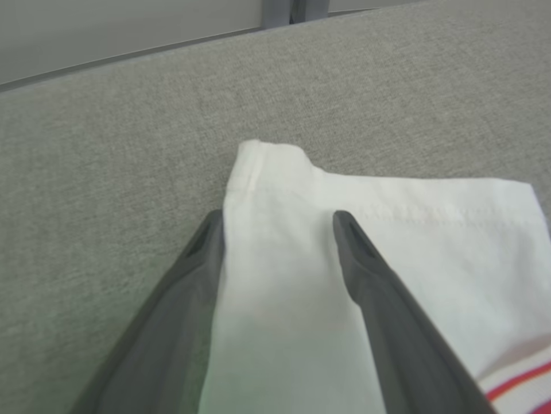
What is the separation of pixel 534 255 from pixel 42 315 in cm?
18.0

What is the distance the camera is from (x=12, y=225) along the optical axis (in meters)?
0.104

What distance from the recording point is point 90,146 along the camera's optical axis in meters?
0.113

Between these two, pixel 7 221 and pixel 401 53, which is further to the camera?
pixel 401 53

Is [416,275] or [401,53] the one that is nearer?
[416,275]

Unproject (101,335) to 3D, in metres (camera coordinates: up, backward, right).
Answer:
(-0.043, -0.096, -0.058)

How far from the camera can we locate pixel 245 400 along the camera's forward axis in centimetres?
9.1

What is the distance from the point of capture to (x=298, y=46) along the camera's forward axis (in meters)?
0.131

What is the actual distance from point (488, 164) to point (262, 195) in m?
0.099

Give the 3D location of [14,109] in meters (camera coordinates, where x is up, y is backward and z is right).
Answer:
(0.042, -0.120, -0.112)

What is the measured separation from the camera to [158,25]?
382 millimetres

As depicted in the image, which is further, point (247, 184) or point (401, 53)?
point (401, 53)

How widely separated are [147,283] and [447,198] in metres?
0.118

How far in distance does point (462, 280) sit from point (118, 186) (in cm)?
13.5

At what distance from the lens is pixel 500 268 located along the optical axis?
102mm

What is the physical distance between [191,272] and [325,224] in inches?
2.04

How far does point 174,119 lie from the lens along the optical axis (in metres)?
0.117

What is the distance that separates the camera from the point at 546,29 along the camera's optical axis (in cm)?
14.2

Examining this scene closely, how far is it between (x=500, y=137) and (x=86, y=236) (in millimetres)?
176

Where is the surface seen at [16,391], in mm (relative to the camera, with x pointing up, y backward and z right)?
(-60, -91, -85)

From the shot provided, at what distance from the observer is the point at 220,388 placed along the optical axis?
93 mm
